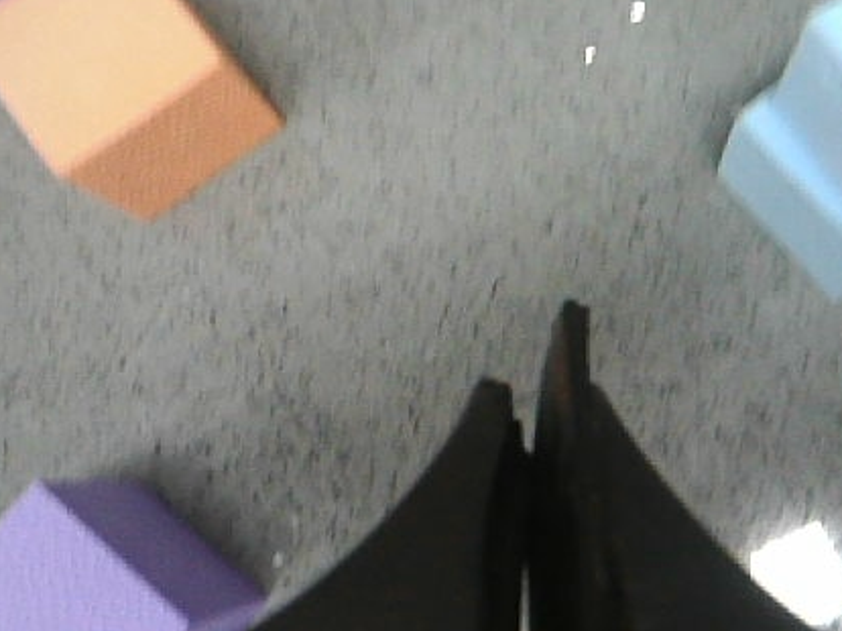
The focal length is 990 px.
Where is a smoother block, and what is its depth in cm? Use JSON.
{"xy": [121, 86], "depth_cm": 29.5}
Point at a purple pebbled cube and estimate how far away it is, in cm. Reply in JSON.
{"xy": [92, 591], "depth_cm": 26.1}
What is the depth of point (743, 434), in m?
0.318
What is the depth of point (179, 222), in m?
0.346
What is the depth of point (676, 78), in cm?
34.9
